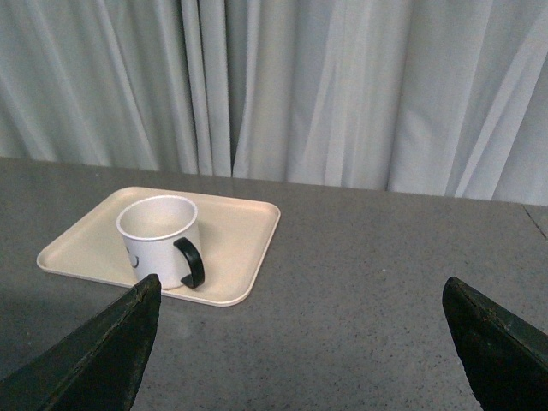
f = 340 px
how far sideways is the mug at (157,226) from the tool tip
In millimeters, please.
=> Approximately 169 millimeters left.
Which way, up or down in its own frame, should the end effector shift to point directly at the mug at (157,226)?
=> Shift down.
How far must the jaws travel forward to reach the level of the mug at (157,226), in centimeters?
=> Still 31.3 centimeters.
